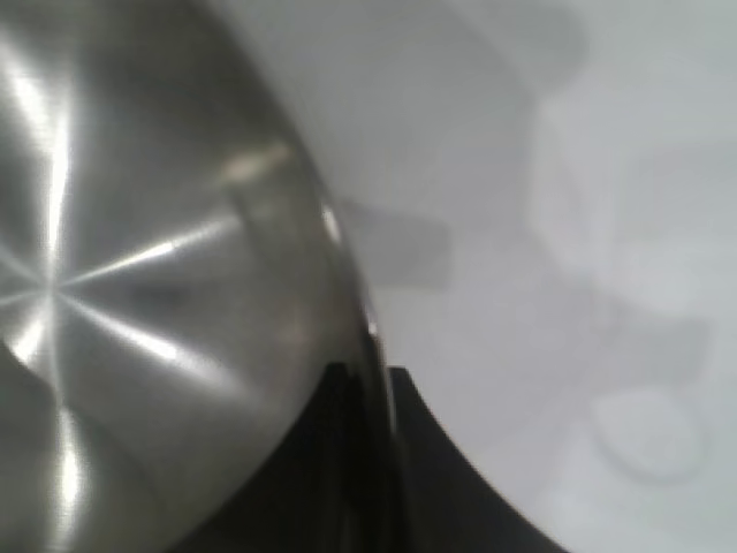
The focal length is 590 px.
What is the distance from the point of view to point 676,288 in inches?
4.55

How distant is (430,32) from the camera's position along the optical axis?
0.365ft

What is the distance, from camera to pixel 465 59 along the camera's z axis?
0.11m

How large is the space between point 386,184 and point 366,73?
0.02m

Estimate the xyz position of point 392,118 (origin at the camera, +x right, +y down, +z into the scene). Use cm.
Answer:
(0.4, -2.8, 11.3)

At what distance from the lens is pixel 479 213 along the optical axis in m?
0.12

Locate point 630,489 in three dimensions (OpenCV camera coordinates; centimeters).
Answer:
(5.5, 4.8, 12.7)

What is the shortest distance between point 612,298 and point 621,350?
0.035 feet

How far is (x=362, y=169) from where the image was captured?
0.12m

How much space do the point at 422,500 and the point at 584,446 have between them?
0.06 meters

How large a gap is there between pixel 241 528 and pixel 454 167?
74 mm

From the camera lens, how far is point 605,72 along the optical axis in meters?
0.11

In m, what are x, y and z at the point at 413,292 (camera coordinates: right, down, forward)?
(0.009, 0.006, 0.120)

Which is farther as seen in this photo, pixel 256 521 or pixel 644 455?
pixel 644 455

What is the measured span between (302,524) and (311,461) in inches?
0.64

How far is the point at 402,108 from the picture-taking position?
112 millimetres

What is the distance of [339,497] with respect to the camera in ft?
0.26

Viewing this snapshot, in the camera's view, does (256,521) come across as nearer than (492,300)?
Yes

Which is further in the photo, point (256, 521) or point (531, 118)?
point (531, 118)

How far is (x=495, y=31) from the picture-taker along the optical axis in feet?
0.36
